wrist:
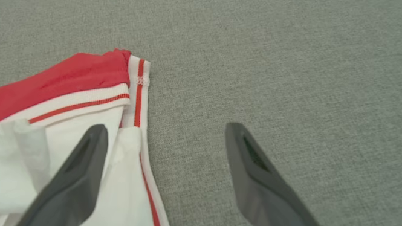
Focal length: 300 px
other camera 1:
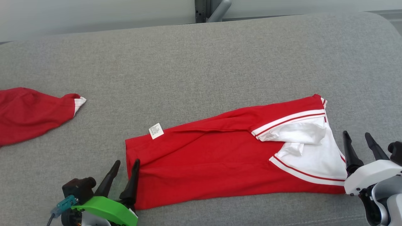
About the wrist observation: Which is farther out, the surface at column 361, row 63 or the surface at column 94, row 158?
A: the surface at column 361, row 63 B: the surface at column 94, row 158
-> A
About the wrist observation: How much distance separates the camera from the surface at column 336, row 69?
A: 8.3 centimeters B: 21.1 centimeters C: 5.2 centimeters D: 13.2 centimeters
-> B
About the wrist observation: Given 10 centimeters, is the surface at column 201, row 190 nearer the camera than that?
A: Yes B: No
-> B
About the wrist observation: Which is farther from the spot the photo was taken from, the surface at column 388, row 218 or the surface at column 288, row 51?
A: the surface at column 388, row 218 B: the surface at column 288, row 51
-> B
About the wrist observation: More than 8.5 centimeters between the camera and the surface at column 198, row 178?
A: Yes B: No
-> A
